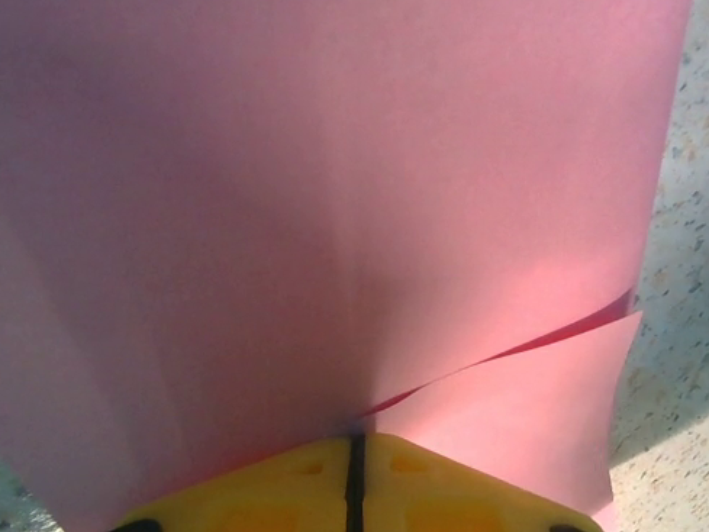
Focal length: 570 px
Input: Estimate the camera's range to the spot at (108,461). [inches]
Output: 2.9 inches
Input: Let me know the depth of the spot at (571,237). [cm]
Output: 9.2 centimetres
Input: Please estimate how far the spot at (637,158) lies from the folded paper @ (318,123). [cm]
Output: 5.6 centimetres
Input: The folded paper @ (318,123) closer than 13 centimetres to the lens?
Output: yep
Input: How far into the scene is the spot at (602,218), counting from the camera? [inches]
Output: 3.7 inches
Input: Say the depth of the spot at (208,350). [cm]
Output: 7.1 centimetres
